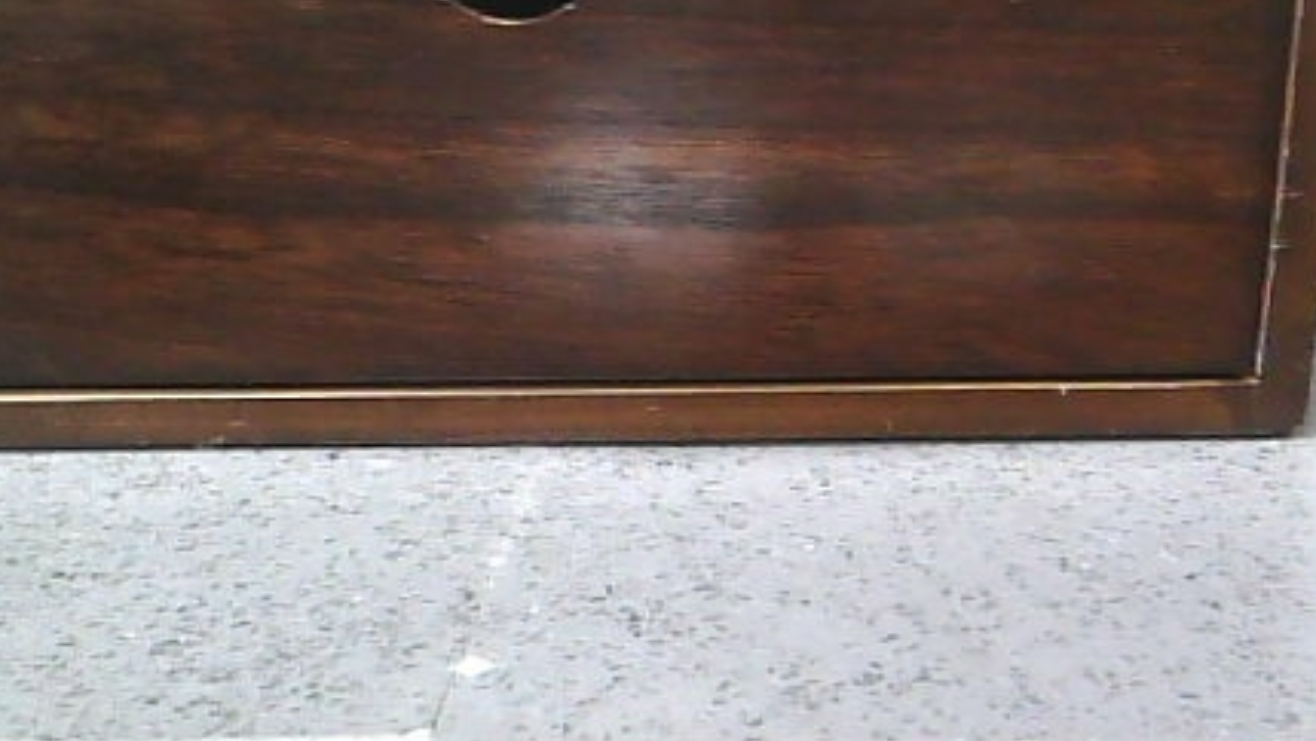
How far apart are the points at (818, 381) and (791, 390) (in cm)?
0.7
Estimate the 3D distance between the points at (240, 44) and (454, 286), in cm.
6.6
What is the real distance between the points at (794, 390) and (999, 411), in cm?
4.7
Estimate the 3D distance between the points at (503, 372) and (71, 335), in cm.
9.7
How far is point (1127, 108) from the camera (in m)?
0.319
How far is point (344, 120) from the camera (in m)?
0.321
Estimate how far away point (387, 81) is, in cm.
31.8
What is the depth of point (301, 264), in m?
0.332
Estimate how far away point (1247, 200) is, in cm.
32.6
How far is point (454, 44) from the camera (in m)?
0.315
